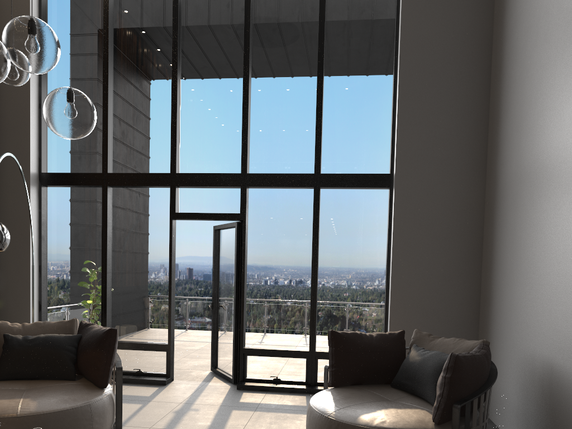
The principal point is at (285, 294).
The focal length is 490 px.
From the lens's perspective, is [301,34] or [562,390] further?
[301,34]

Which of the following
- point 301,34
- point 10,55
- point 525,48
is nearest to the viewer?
point 10,55

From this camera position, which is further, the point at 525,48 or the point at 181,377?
the point at 181,377

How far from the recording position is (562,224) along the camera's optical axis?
3.33 m

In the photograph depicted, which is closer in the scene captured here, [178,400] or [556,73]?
[556,73]

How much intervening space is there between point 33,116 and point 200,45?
2.17m

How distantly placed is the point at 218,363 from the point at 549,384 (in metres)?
4.14

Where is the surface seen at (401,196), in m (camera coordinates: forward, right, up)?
(5.34, 1.26, 1.07)

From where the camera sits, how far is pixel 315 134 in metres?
5.68

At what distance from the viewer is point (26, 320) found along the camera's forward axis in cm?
595

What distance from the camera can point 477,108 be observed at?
17.0ft

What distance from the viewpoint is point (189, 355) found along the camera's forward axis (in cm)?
777

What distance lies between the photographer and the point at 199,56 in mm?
5801

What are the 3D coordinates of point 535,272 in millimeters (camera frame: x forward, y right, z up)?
(3767, 1926, 168)

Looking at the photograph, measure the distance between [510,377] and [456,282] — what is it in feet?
4.48

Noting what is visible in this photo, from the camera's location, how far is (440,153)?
526cm

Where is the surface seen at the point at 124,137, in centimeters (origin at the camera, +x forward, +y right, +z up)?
(596, -196, 191)

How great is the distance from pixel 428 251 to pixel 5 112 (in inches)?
205

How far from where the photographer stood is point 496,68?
4984 millimetres

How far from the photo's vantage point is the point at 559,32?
3.48 m

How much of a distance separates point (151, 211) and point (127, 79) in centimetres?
161

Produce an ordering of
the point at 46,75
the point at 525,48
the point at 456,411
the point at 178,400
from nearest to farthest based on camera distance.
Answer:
the point at 456,411 → the point at 525,48 → the point at 178,400 → the point at 46,75

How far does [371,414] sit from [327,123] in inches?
141
